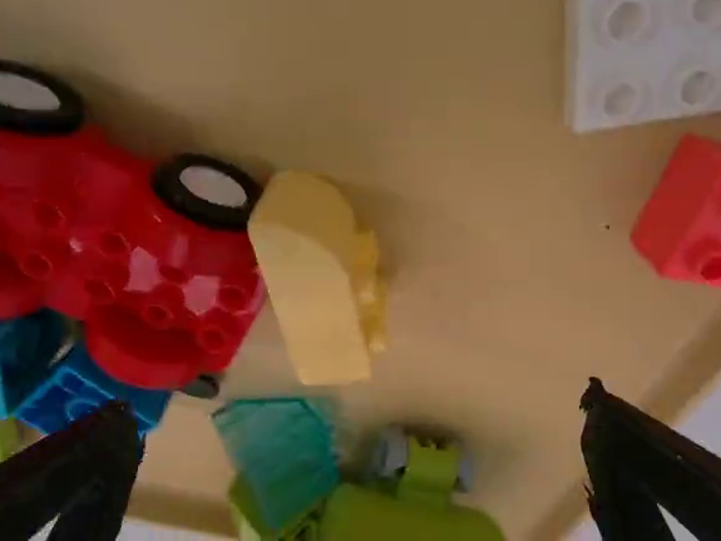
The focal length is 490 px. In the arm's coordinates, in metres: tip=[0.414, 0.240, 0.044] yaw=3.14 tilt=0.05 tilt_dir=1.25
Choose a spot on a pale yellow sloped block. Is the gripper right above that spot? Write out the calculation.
Pale yellow sloped block: pixel (311, 284)
Where the gripper would land: (363, 327)
Error right in the image ≈ -0.012 m
Error up in the image ≈ 0.012 m
Image right, in the arm's axes = (cos(yaw), sin(yaw)) = (cos(3.14), sin(3.14)) = (-1.000, 0.002)
Image up, in the arm's axes = (-sin(yaw), cos(yaw)) = (-0.002, -1.000)
Move = error right · image right + error up · image up = -0.012 · (-1.000, 0.002) + 0.012 · (-0.002, -1.000) = (0.012, -0.012) m
New position = tip + move = (0.414, 0.240) + (0.012, -0.012) = (0.426, 0.228) m
Length of the move = √(0.012² + (-0.012)²) = 0.017 m
Lined up (within 0.02 m)? 0.017 < 0.02, so yes
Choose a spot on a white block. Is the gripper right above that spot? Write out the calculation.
White block: pixel (661, 39)
Where the gripper would land: (363, 327)
Error right in the image ≈ 0.067 m
Error up in the image ≈ 0.062 m
Image right, in the arm's axes = (cos(yaw), sin(yaw)) = (cos(3.14), sin(3.14)) = (-1.000, 0.002)
Image up, in the arm's axes = (-sin(yaw), cos(yaw)) = (-0.002, -1.000)
Move = error right · image right + error up · image up = 0.067 · (-1.000, 0.002) + 0.062 · (-0.002, -1.000) = (-0.067, -0.062) m
New position = tip + move = (0.414, 0.240) + (-0.067, -0.062) = (0.347, 0.178) m
Length of the move = √((-0.067)² + (-0.062)²) = 0.091 m
Lined up (within 0.02 m)? 0.091 ≥ 0.02, so no
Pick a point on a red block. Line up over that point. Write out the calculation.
Red block: pixel (701, 214)
Where the gripper would land: (363, 327)
Error right in the image ≈ 0.081 m
Error up in the image ≈ 0.025 m
Image right, in the arm's axes = (cos(yaw), sin(yaw)) = (cos(3.14), sin(3.14)) = (-1.000, 0.002)
Image up, in the arm's axes = (-sin(yaw), cos(yaw)) = (-0.002, -1.000)
Move = error right · image right + error up · image up = 0.081 · (-1.000, 0.002) + 0.025 · (-0.002, -1.000) = (-0.081, -0.025) m
New position = tip + move = (0.414, 0.240) + (-0.081, -0.025) = (0.333, 0.215) m
Length of the move = √((-0.081)² + (-0.025)²) = 0.085 m
Already lined up (within 0.02 m)? 0.085 ≥ 0.02, so no
